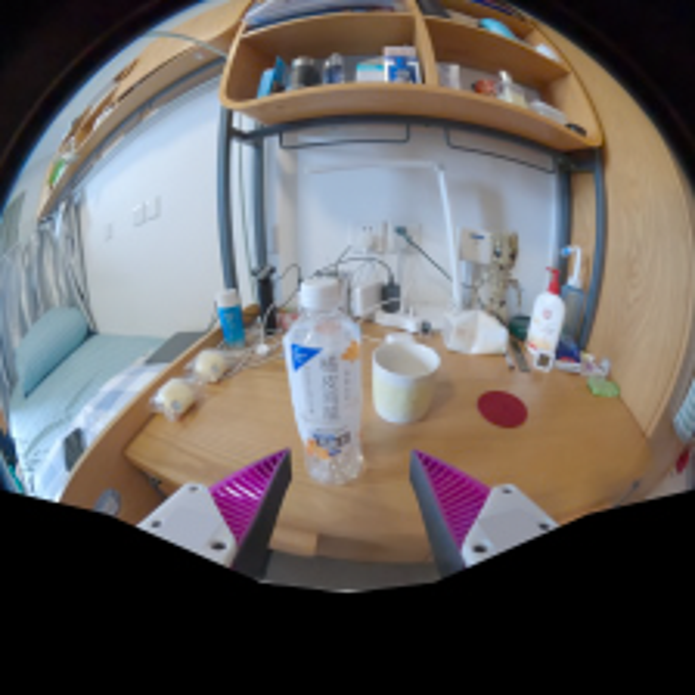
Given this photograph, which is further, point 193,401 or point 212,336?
point 212,336

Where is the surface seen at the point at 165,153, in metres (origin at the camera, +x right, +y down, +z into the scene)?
(-0.646, -0.678, 0.578)

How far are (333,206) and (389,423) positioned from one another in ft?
1.803

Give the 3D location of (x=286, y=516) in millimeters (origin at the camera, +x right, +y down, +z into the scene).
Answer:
(-61, 168, 223)

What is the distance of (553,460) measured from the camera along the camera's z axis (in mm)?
248

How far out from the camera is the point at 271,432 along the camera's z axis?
12.98 inches

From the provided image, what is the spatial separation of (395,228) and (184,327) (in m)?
0.804

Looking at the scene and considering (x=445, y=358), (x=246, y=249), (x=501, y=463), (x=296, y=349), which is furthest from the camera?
(x=246, y=249)

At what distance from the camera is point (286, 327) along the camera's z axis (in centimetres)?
63.3

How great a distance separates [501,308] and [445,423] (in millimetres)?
364

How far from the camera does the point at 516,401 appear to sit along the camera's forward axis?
0.362 meters

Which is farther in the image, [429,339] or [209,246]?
[209,246]

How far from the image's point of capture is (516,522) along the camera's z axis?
0.204 feet

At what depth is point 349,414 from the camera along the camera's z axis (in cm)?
21.9

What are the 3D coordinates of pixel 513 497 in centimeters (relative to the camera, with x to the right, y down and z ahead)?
(6.4, 5.9, 7.8)

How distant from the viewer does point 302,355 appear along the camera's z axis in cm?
18.9

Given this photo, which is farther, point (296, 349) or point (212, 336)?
point (212, 336)

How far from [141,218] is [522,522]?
3.901ft

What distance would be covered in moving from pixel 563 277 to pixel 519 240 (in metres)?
0.166

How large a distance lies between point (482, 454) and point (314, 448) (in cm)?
20.3

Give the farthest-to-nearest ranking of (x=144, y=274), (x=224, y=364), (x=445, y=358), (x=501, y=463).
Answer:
(x=144, y=274)
(x=445, y=358)
(x=224, y=364)
(x=501, y=463)

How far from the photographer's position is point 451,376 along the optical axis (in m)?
0.435

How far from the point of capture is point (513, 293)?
64.6 cm
